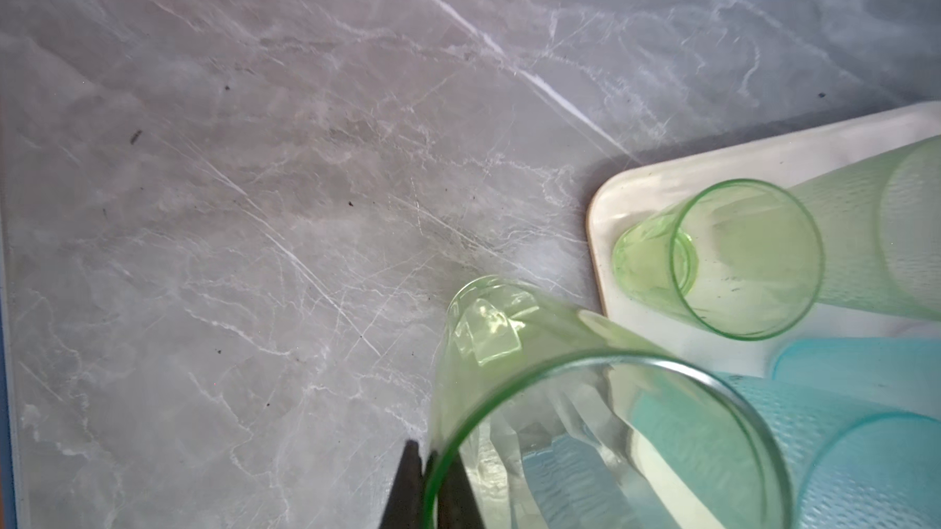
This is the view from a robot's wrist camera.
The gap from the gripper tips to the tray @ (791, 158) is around 0.32 metres.
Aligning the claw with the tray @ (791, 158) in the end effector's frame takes 0.26 metres right and 0.04 metres up.
